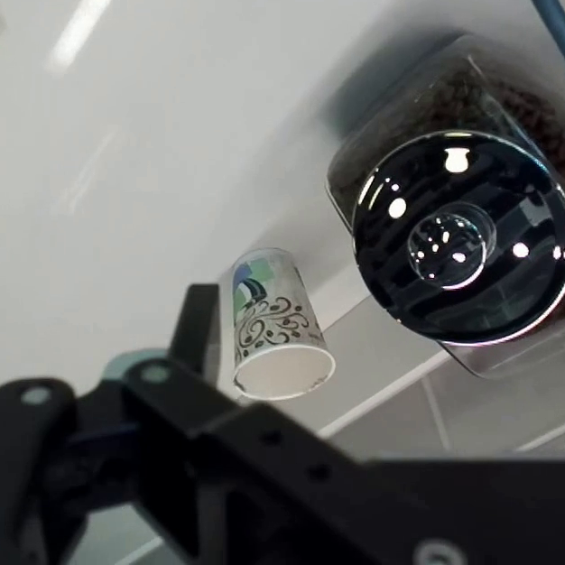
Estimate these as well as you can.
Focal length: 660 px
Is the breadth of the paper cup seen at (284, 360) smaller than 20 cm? Yes.
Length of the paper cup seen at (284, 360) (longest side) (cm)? The longest visible dimension of the paper cup seen at (284, 360) is 13.0 cm.
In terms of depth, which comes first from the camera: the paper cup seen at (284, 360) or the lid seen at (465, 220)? Comparing the paper cup seen at (284, 360) with the lid seen at (465, 220), the nearer to the camera is the lid.
